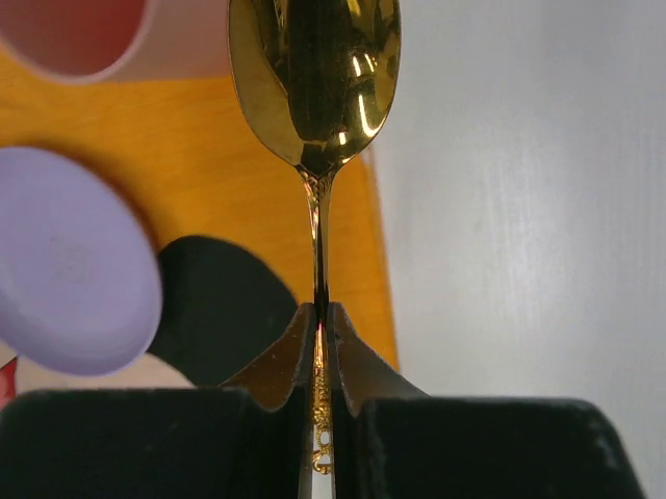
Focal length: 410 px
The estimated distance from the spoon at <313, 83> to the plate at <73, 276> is 33.3 centimeters.
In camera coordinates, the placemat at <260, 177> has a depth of 29.6 centimeters.
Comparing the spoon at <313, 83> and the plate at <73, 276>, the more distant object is the plate.
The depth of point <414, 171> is 27.6 centimeters.
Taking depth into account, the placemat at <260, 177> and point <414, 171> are 11.0 centimeters apart.
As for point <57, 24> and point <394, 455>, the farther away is point <57, 24>.
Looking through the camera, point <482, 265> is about 28.7 centimeters away.
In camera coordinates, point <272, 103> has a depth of 12.3 centimeters.
